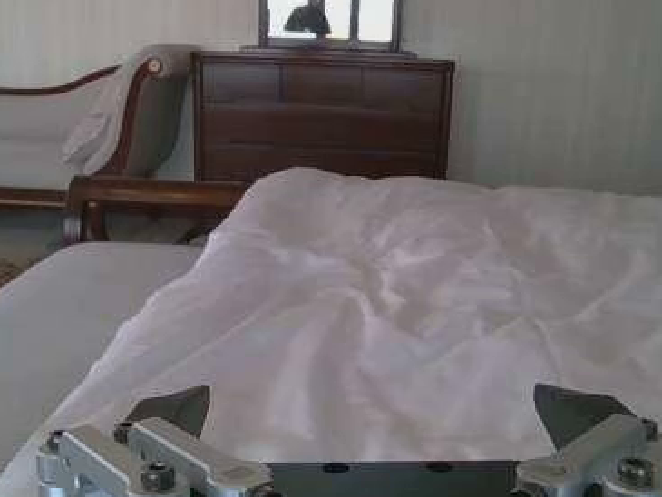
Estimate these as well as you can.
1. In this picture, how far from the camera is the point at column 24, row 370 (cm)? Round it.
~110 cm
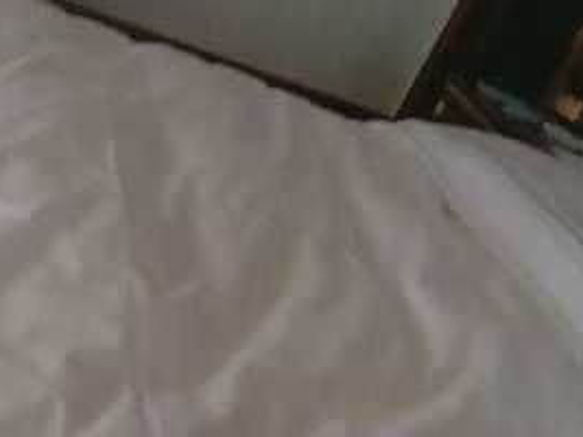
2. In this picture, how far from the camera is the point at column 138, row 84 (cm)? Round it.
~126 cm
